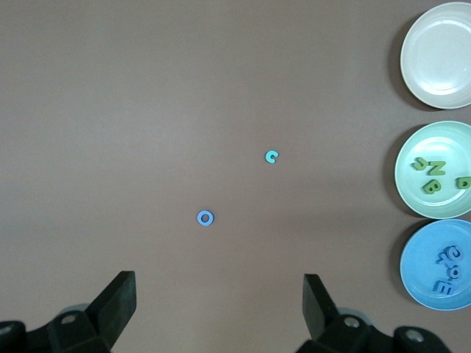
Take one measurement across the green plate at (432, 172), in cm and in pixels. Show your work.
Real size ~ 19.3 cm
Edges: (433, 123), (433, 218)
Size in pixels = 218 - 123 = 95 px
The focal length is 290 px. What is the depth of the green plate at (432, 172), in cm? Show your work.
Depth = focal length * real size / size in pixels = 290 * 19.3 / 95 = 58.9 cm
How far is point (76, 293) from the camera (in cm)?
62.9
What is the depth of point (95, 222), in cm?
61.4
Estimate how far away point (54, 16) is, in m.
0.57
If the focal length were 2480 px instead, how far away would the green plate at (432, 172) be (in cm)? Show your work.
Depth = focal length * real size / size in pixels = 2480 * 19.3 / 95 = 503.8 cm
